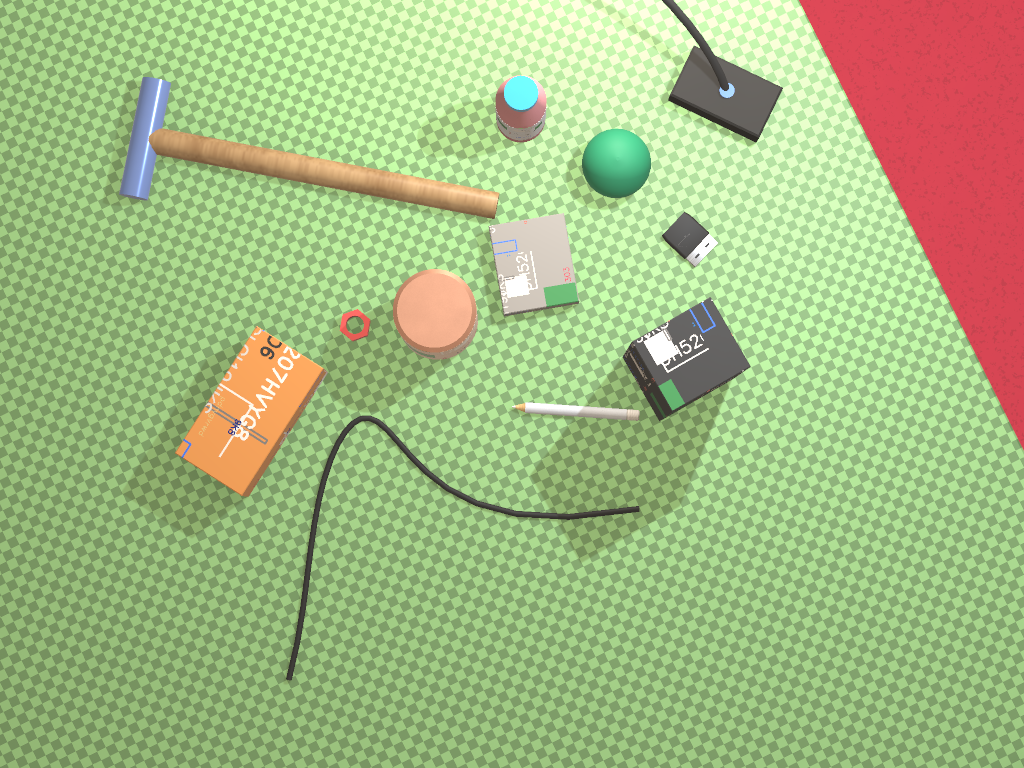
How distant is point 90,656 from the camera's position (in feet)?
8.23

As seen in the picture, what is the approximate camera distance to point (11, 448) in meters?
2.52

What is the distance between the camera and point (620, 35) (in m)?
2.54

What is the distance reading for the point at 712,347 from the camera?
2.32 metres

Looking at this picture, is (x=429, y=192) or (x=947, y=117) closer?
(x=429, y=192)

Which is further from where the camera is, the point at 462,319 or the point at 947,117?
the point at 947,117

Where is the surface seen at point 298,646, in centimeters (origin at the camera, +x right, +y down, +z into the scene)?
(-19.5, 24.0, 250.4)

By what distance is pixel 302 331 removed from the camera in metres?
2.52

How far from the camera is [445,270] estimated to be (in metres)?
2.42

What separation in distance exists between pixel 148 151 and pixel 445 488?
16.19 inches

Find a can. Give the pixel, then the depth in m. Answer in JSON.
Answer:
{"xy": [435, 314], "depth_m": 2.414}

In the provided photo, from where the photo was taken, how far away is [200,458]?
245.4 cm

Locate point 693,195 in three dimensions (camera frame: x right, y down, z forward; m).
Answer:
(0.168, -0.174, 2.530)

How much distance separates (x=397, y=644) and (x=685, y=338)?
1.379 ft

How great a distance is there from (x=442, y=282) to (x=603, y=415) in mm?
210

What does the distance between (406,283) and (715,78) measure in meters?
0.35

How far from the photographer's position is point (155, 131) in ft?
8.24

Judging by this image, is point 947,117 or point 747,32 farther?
point 947,117
